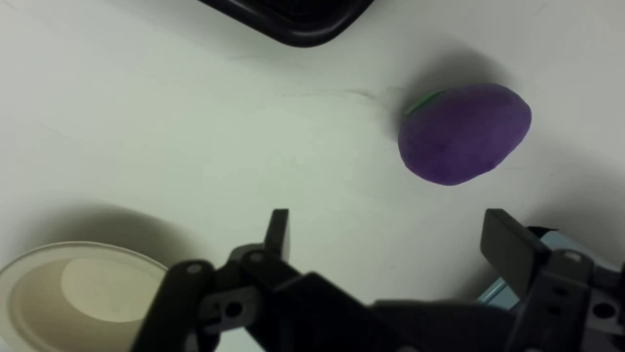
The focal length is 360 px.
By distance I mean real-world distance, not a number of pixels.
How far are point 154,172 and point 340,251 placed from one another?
0.177 metres

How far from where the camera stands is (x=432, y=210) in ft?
1.075

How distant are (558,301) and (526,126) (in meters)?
0.183

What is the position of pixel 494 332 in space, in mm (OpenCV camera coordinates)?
(43, 37, 86)

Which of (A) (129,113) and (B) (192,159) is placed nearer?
(A) (129,113)

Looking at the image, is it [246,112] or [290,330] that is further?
[246,112]

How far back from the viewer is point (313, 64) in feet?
0.838

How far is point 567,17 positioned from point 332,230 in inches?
9.56

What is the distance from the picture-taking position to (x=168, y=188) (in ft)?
0.947

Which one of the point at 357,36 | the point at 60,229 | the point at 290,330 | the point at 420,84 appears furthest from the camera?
the point at 60,229

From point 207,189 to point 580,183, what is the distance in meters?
0.335

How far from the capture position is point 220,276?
11.3cm

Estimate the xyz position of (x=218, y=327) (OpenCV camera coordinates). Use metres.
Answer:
(-0.030, 0.047, 0.113)

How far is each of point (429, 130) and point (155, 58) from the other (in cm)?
19.1

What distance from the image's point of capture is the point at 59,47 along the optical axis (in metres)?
0.233

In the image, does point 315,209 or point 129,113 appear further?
point 315,209

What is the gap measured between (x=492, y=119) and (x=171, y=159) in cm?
23.0

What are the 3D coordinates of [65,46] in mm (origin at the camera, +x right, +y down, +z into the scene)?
(-162, -85, 233)

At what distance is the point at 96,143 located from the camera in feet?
0.869

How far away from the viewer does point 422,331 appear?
0.281ft

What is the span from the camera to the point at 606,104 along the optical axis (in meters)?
0.296

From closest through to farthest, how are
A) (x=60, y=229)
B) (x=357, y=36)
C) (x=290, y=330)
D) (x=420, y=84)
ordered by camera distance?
(x=290, y=330) < (x=357, y=36) < (x=420, y=84) < (x=60, y=229)

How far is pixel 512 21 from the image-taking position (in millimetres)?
257
